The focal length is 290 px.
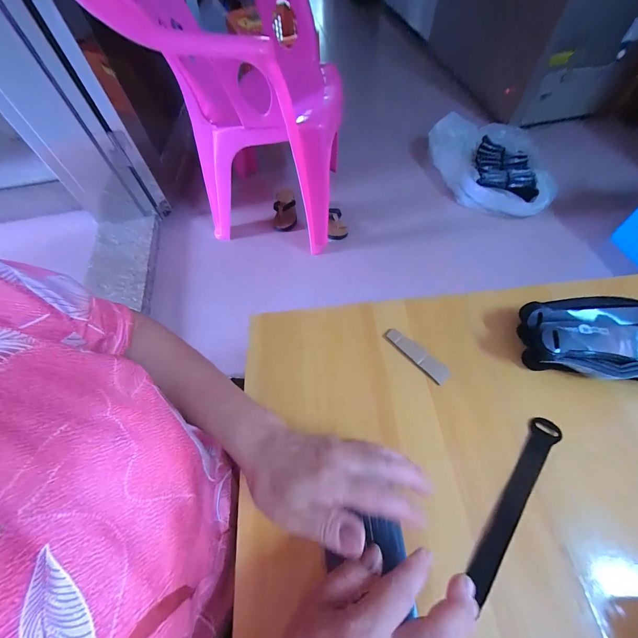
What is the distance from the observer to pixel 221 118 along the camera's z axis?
34.15 inches

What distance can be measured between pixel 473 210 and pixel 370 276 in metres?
0.477

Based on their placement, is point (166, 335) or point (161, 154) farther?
point (161, 154)

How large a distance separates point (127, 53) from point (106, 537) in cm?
125.6

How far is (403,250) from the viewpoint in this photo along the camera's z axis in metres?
1.196

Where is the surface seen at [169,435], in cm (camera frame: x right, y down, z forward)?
(-10.9, 8.5, 21.5)

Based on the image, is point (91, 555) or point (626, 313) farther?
point (626, 313)

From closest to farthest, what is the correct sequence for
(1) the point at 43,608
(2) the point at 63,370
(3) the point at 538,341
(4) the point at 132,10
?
(1) the point at 43,608, (2) the point at 63,370, (3) the point at 538,341, (4) the point at 132,10

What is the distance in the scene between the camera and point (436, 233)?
1183 mm

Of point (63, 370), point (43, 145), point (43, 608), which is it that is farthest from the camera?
point (43, 145)

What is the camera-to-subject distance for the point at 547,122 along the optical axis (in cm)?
145.5

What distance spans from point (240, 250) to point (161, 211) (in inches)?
13.71

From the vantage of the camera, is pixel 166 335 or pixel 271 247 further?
pixel 271 247

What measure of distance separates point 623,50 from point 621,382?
173.6 centimetres

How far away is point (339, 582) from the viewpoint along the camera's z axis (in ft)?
0.695

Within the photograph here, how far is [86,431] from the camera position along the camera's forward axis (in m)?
0.174

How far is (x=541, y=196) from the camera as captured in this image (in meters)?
1.103

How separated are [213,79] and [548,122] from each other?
5.281 ft

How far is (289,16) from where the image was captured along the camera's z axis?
1.520 m

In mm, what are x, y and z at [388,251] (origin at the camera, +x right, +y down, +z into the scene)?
(281, -272, 1193)

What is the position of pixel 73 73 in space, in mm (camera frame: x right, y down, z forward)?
(-693, -694, 833)

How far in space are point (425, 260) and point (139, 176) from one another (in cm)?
115.0

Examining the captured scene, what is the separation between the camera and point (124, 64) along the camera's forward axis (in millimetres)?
926
